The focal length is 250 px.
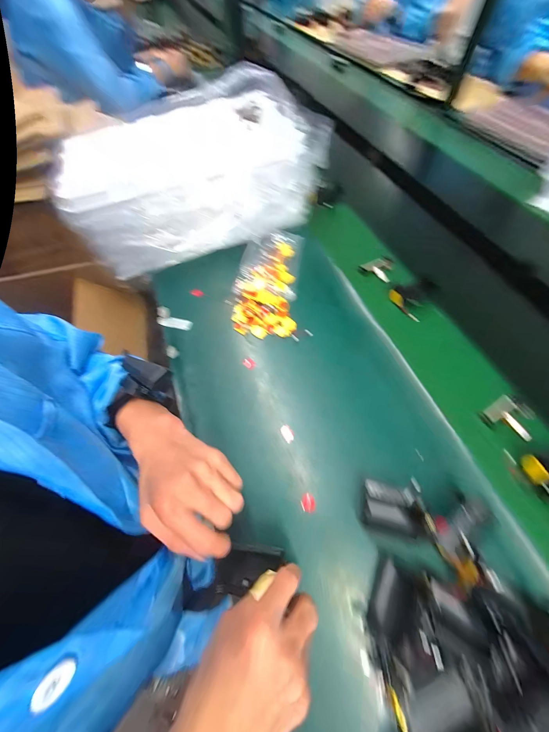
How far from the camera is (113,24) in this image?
3.709 ft

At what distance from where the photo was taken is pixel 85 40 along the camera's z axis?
0.86 m

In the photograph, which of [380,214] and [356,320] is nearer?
[356,320]

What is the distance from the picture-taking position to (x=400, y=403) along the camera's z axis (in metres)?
0.40

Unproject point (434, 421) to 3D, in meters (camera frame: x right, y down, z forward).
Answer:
(0.231, 0.080, 0.368)

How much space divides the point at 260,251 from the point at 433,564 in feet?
1.88

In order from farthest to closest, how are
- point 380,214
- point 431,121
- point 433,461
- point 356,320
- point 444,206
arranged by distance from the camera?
point 431,121, point 380,214, point 444,206, point 356,320, point 433,461

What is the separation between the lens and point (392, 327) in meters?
0.50

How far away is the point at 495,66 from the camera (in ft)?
3.09

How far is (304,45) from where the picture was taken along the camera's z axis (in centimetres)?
128.1

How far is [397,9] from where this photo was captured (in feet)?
3.99

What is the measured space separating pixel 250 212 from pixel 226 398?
377mm

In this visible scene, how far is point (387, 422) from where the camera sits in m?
0.41

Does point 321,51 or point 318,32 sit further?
point 318,32

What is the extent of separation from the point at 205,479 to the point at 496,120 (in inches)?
47.79

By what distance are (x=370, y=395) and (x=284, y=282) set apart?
26.5 centimetres

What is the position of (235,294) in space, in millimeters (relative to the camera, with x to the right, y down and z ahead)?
(-75, -139, 494)

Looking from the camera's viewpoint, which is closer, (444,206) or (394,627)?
(394,627)

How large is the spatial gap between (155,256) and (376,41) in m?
1.59

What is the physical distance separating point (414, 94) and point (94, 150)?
3.652ft

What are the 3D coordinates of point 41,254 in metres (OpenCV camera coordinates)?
(-0.629, -0.300, 0.688)

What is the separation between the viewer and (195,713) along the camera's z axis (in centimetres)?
17.2

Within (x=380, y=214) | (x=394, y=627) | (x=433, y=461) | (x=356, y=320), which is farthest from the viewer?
(x=380, y=214)
